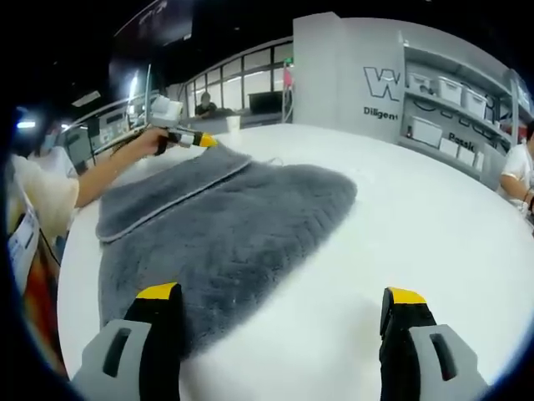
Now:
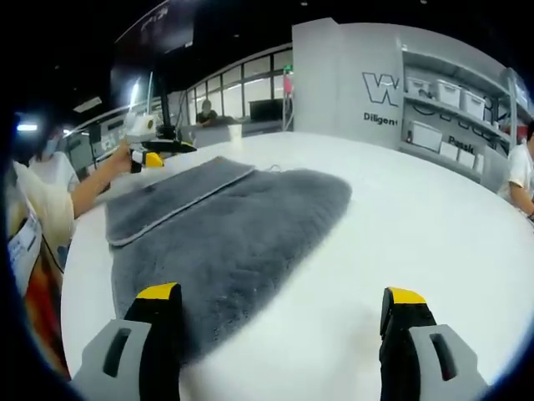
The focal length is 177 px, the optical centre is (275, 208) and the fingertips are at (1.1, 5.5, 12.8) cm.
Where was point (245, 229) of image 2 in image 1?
[237, 229]
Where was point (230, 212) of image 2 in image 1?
[223, 209]
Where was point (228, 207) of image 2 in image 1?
[220, 203]
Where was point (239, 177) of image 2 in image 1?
[235, 170]
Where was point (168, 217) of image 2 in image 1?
[159, 212]
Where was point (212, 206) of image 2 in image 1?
[204, 202]
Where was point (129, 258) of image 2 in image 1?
[115, 256]
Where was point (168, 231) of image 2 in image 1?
[156, 228]
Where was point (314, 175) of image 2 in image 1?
[315, 170]
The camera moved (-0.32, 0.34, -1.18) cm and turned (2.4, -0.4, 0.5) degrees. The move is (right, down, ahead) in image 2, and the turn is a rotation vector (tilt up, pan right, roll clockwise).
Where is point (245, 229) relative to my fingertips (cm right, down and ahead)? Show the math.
Match in image 1: (237, 229)
Lens distortion: small
Corrected for the turn = (237, 229) rotated by (-2.4, 0.4, -0.5) degrees = (238, 237)
Shift in y = 237 - 229 = 8 px, too small to triangulate
Estimated depth ~ 20.7 cm
Right of the camera = (x - centre x) * depth / focal length = (245 - 275) * 20.7 / 177 = -3.5 cm
Down from the camera = (y - centre y) * depth / focal length = (229 - 208) * 20.7 / 177 = 2.5 cm
From the fingertips = (right, down, depth) - fingertips = (-3.5, 2.5, 20.7) - (1.1, 5.5, 12.8) = (-4.6, -3.0, 7.9) cm
Would the fingertips close on that exact spot? no
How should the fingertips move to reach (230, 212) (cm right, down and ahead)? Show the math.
Match in image 1: (223, 209)
Lens distortion: small
Corrected for the turn = (223, 209) rotated by (-2.4, 0.4, -0.5) degrees = (224, 217)
Shift in x = 224 - 230 = -6 px, too small to triangulate
Estimated depth ~ 23.8 cm
Right of the camera ~ -6.2 cm
Down from the camera ~ 0.6 cm
From the fingertips = (right, down, depth) - fingertips = (-6.2, 0.6, 23.8) - (1.1, 5.5, 12.8) = (-7.3, -4.9, 11.0) cm
Would the fingertips close on that exact spot? no
